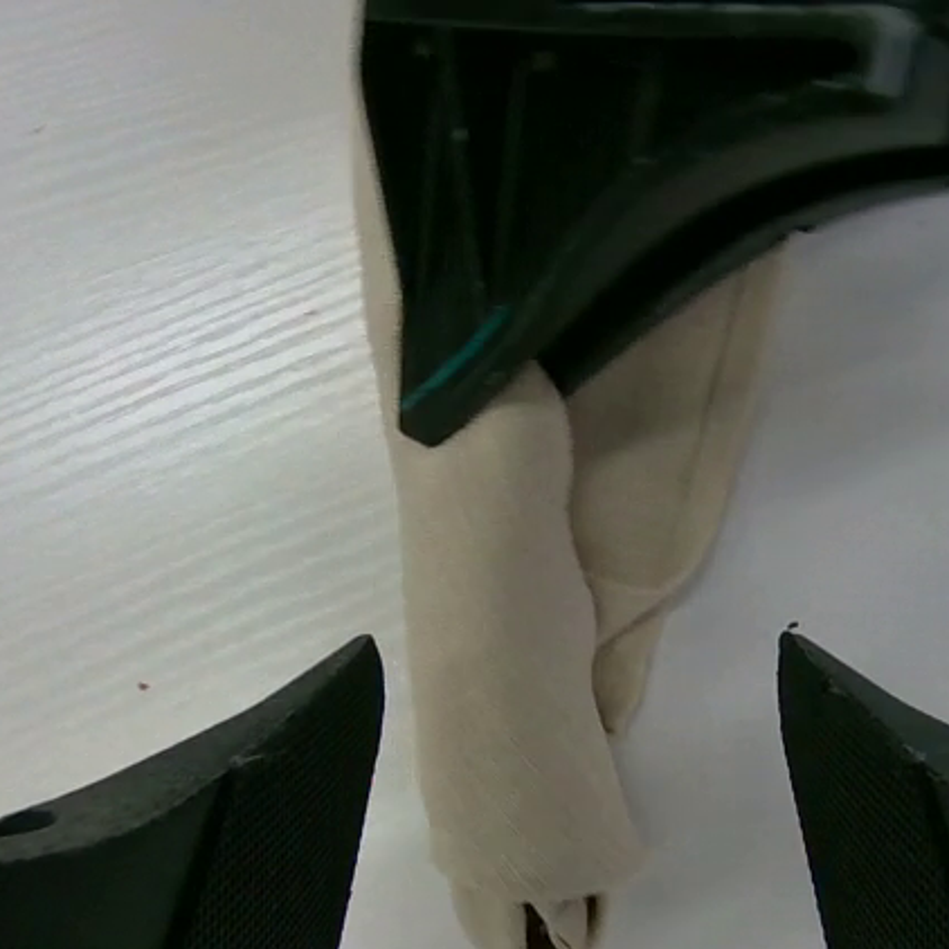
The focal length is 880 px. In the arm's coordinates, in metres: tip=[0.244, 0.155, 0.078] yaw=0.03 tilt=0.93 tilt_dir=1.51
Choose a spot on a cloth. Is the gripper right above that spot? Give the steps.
Cloth: at (558, 522)
Going straight down, the gripper lands at: (558, 652)
Error right in the picture ≈ 0.001 m
Error up in the picture ≈ 0.027 m
Picture right, in the arm's axes = (cos(yaw), sin(yaw)) = (cos(0.03), sin(0.03)) = (1.000, 0.030)
Picture up, in the arm's axes = (-sin(yaw), cos(yaw)) = (-0.030, 1.000)
Move = error right · picture right + error up · picture up = 0.001 · (1.000, 0.030) + 0.027 · (-0.030, 1.000) = (0.000, 0.027) m
Target = tip + move = (0.244, 0.155) + (0.000, 0.027) = (0.244, 0.182) m
Length of the move = √(0.000² + 0.027²) = 0.027 m
Lined up (within 0.02 m)? 0.027 ≥ 0.02, so no
